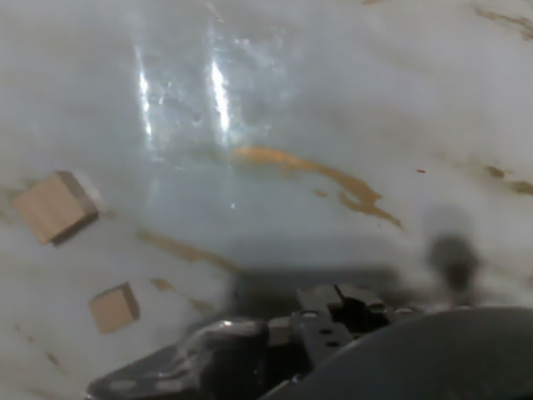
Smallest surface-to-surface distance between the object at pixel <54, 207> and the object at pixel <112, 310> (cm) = 4.0
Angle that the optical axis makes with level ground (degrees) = 86
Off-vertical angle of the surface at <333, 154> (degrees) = 90
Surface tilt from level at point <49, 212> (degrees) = 3
